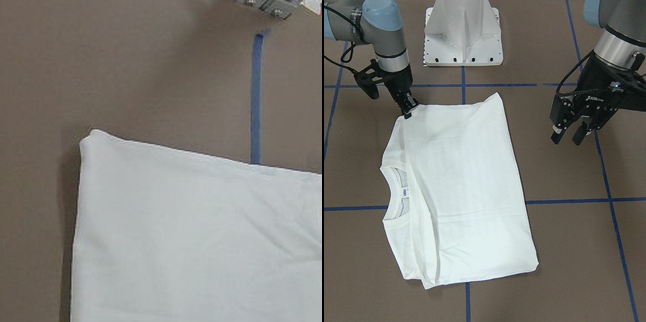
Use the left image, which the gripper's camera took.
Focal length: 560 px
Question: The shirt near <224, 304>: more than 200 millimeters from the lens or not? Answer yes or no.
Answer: Yes

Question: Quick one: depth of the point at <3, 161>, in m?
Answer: Close to 0.420 meters.

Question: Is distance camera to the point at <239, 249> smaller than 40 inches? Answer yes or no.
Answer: Yes

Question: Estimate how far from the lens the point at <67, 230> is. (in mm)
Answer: 423 millimeters or so.

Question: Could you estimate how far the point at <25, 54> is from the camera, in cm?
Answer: The depth is 46.4 centimeters.

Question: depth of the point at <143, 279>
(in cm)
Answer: Around 43.6 centimeters.

